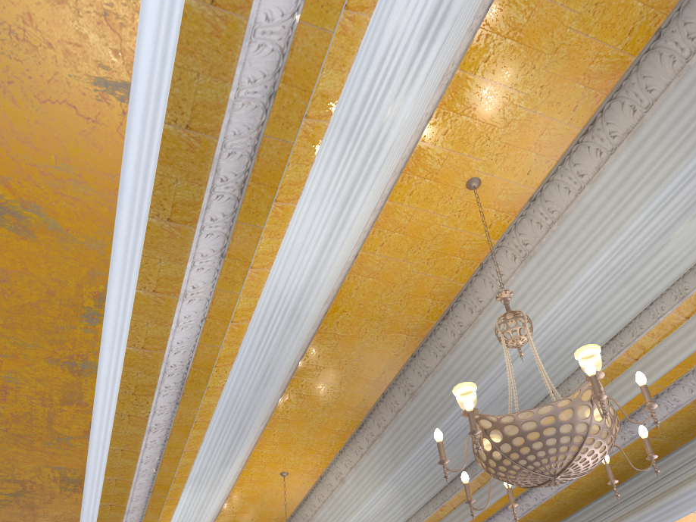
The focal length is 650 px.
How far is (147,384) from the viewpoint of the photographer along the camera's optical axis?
3.61m

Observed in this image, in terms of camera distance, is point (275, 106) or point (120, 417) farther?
point (120, 417)

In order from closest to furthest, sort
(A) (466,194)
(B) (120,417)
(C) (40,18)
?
(C) (40,18)
(B) (120,417)
(A) (466,194)

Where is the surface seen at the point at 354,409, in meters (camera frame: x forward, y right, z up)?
(6.05, 0.06, -1.37)

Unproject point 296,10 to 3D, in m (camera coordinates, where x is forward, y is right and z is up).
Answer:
(2.43, -0.17, 0.79)

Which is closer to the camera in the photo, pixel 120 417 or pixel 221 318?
pixel 221 318

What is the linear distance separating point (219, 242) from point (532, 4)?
1.95 meters

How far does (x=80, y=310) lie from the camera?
2361mm

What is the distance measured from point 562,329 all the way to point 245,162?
9.24 feet

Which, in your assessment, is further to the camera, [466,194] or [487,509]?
[487,509]

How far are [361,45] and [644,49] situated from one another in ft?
6.09

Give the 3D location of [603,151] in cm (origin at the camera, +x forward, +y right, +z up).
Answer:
(408, 147, 60)

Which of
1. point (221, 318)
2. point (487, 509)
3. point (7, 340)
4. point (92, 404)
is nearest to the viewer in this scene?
point (7, 340)

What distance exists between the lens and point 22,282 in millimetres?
2243

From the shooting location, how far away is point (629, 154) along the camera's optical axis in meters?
3.97

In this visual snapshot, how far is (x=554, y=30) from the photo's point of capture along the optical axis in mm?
3743

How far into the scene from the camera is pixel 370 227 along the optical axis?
4477mm

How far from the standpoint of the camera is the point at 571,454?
9.18 ft

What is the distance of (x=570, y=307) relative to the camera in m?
4.52

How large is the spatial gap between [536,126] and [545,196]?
475 millimetres

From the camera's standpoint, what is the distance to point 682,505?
435 cm

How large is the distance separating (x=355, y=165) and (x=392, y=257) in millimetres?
1272

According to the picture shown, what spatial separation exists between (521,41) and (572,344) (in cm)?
203
